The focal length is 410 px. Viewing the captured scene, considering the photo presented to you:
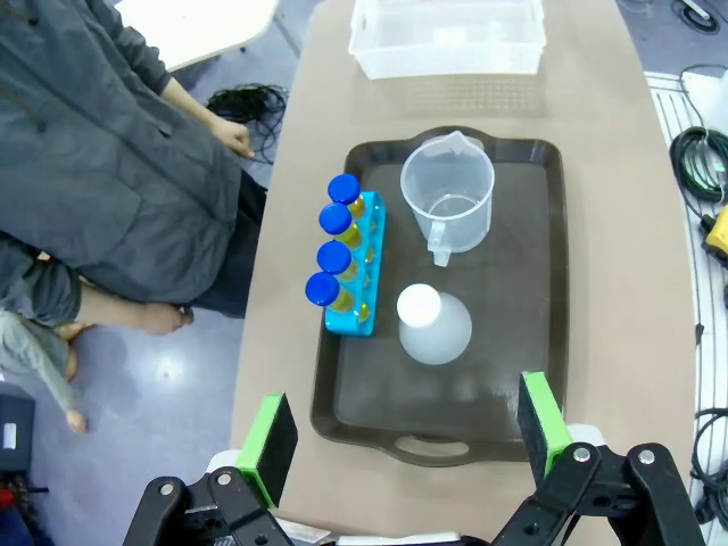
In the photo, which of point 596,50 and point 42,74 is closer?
point 42,74

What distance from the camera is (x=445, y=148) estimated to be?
0.43 metres

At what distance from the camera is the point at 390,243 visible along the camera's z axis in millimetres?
525

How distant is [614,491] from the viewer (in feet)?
0.26

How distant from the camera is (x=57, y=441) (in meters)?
1.75

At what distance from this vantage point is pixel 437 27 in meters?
0.61

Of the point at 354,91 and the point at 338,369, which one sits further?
the point at 354,91

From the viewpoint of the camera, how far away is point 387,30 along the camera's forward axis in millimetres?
634

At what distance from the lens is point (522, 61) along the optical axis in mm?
521

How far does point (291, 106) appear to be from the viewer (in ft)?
2.13

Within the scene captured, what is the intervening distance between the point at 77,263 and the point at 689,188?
977 mm

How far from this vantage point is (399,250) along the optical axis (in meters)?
0.52

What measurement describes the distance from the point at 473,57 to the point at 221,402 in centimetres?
148.5

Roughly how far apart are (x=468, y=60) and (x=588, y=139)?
0.21 meters

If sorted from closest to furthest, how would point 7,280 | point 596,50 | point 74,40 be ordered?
point 74,40 < point 7,280 < point 596,50

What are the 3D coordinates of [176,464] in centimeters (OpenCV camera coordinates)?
(-80.4, 78.9, 151.4)

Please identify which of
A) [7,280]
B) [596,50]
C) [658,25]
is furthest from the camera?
[658,25]

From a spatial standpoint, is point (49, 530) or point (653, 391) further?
point (49, 530)

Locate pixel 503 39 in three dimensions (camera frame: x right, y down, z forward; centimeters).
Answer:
(23.3, -40.6, 59.0)

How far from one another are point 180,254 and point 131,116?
231mm

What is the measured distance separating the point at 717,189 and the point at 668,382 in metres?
0.39

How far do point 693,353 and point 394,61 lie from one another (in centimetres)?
57.6

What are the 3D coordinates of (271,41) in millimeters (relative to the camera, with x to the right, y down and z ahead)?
(-538, -1359, 2050)
